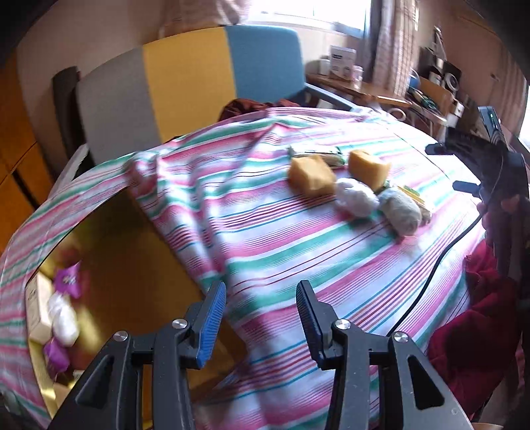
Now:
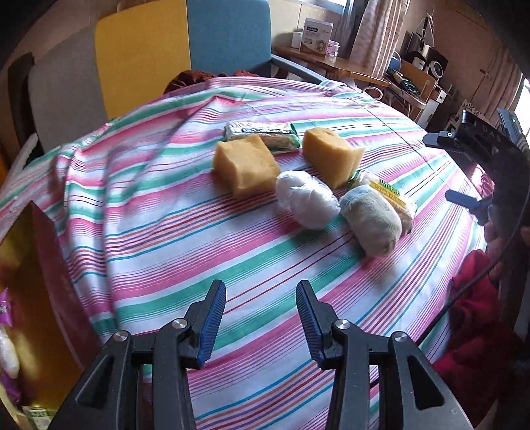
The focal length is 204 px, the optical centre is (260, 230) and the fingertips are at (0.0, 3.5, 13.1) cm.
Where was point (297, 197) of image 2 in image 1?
[350, 195]
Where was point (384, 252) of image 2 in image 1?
[410, 230]
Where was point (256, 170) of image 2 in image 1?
[321, 177]
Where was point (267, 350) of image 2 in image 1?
[340, 291]
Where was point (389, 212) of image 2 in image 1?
[411, 203]
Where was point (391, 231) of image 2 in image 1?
[413, 215]
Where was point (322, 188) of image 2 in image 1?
[366, 189]
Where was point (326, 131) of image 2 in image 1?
[364, 151]
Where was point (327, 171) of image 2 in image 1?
[366, 180]
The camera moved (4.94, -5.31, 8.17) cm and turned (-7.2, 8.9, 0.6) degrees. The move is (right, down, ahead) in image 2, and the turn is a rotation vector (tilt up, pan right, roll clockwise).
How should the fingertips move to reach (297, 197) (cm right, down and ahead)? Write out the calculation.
Match in image 1: (350, 195)
Lens distortion: too large to triangulate
Depth: about 18.7 cm
Right of the camera = (x - centre x) * depth / focal length = (297 - 260) * 18.7 / 204 = 3.4 cm
Down from the camera = (y - centre y) * depth / focal length = (197 - 230) * 18.7 / 204 = -3.0 cm
From the fingertips = (right, down, depth) - fingertips = (3.4, -3.0, 18.7) - (0.0, 3.5, 13.1) = (3.4, -6.5, 5.6) cm
Between the fingers? no
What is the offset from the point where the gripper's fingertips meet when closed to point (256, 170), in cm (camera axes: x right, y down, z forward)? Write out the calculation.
Match in image 1: (321, 177)
Lens distortion: too large to triangulate
Depth: about 20.1 cm
Right of the camera: about -0.4 cm
Down from the camera: about -6.1 cm
From the fingertips = (right, down, depth) - fingertips = (-0.4, -6.1, 20.1) - (0.0, 3.5, 13.1) = (-0.4, -9.6, 7.0) cm
Between the fingers? no
